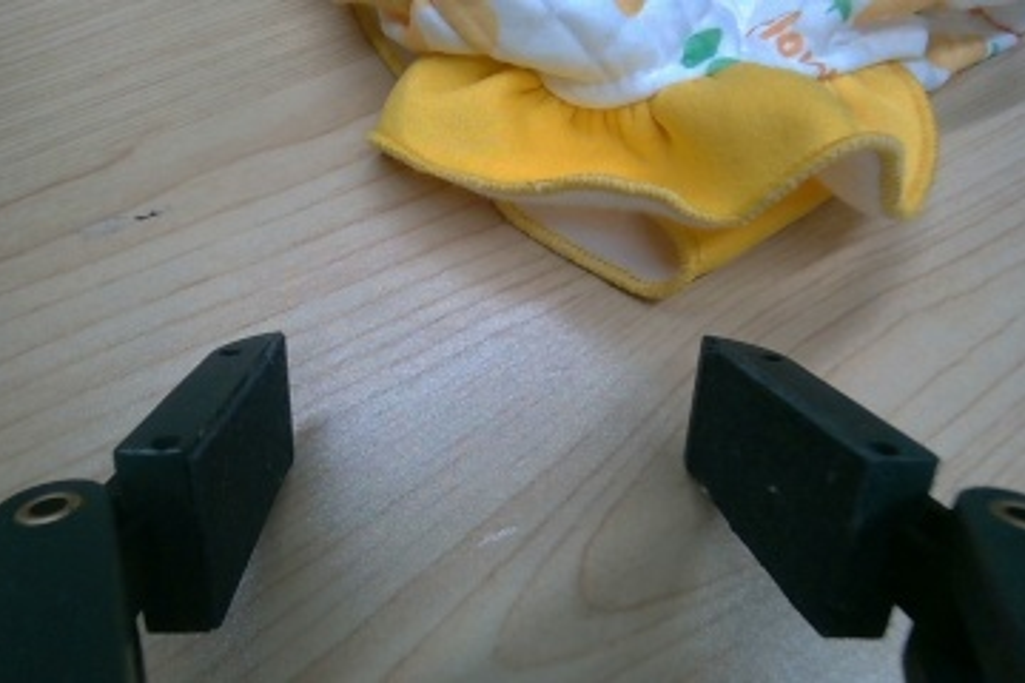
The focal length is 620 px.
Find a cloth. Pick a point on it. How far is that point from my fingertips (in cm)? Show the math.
Where the fingertips would meet: pixel (485, 382), depth ≈ 11.4 cm
Cloth: pixel (656, 123), depth ≈ 11.8 cm
Forward = object depth - fingertip depth = 11.8 - 11.4 = 0.4 cm
Right of the fingertips ≈ 3.3 cm
Down from the fingertips ≈ -4.9 cm
Total distance = sqrt(forward^2 + right^2 + down^2) = sqrt(0.4^2 + 3.3^2 + (-4.9)^2) = 5.9 cm
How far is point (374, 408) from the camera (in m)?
0.11
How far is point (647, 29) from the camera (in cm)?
11.6
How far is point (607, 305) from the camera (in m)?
0.12
